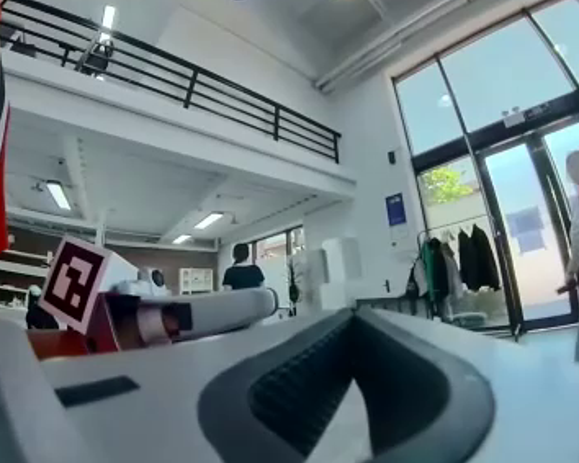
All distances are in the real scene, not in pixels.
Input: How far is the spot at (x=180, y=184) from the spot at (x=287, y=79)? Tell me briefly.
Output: 248 cm
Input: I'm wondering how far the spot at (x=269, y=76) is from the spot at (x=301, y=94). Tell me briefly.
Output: Around 67 cm.
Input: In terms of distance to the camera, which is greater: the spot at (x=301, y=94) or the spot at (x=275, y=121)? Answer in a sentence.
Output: The spot at (x=301, y=94) is further away.
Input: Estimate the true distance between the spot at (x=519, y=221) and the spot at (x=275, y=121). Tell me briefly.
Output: Around 352 cm.
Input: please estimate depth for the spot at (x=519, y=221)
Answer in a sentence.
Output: Its depth is about 210 cm.
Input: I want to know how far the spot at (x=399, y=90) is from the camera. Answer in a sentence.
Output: The spot at (x=399, y=90) sits about 348 cm away.
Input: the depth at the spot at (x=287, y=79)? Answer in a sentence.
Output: The spot at (x=287, y=79) sits about 386 cm away.
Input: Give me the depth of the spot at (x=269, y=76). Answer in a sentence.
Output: It's about 365 cm away.
